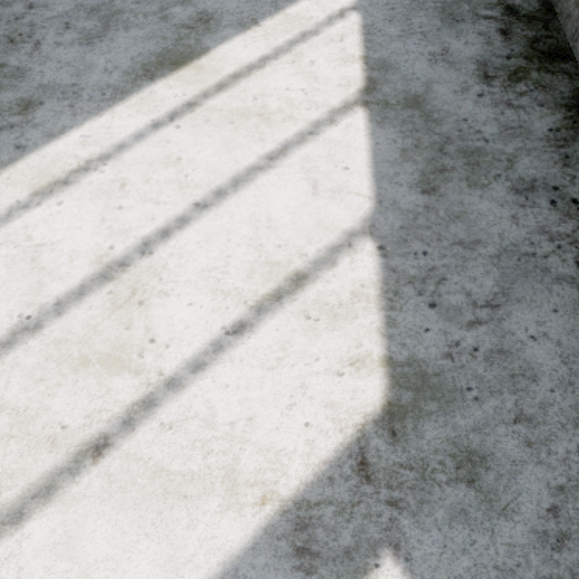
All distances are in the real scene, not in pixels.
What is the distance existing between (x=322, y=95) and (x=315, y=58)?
0.27 meters

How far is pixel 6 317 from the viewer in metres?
1.78

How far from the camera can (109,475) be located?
1516 mm

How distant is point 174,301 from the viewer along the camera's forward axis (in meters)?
1.78

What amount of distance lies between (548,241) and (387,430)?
0.94 meters

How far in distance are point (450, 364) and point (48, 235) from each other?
1565mm

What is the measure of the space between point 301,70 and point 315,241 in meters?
0.99

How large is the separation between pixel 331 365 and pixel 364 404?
0.52 ft

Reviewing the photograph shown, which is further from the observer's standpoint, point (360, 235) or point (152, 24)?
point (152, 24)

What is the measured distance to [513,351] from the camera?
162cm

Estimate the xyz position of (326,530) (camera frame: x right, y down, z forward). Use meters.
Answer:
(0.10, 0.66, 1.42)

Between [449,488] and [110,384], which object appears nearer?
[449,488]

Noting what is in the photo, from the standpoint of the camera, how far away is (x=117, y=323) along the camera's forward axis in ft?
5.74

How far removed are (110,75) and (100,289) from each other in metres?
1.21

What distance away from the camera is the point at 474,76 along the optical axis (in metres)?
2.25

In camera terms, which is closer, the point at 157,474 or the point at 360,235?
the point at 157,474

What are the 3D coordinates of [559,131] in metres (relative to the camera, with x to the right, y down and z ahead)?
(1.15, -0.68, 2.06)

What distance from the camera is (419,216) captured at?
6.21 ft

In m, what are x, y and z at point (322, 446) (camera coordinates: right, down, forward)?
(0.10, 0.46, 1.52)

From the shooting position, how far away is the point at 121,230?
1.94 meters

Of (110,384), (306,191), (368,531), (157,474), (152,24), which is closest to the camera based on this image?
(368,531)

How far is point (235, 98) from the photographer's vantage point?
2.26 m

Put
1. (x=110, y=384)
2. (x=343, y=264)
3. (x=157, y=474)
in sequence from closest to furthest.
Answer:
(x=157, y=474), (x=110, y=384), (x=343, y=264)
